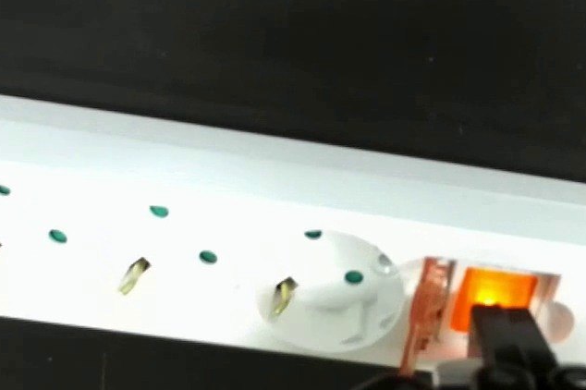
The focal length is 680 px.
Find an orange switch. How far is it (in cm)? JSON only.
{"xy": [494, 288], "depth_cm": 18.1}
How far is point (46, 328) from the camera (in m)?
0.239
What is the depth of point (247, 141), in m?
0.188
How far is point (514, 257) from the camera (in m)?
0.172
